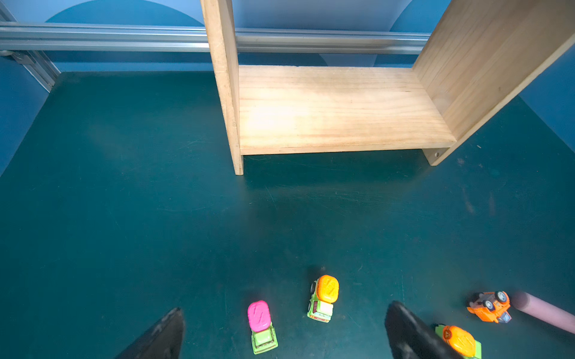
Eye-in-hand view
| the orange vehicle at pixel (490, 306) left-right offset | Right 28 centimetres. |
| end effector to the orange vehicle at pixel (490, 306) axial | 12 centimetres. |
